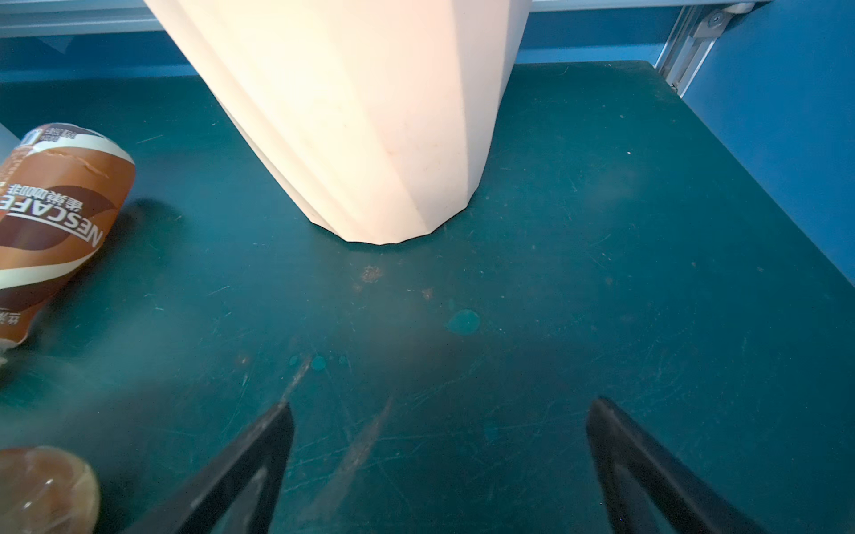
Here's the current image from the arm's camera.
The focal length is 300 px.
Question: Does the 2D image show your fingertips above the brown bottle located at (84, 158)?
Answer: no

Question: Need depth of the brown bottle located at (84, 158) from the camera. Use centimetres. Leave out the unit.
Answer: 20.4

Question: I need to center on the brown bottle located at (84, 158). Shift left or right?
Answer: left

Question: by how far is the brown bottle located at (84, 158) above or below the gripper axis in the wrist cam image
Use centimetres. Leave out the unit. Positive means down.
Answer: -4.7

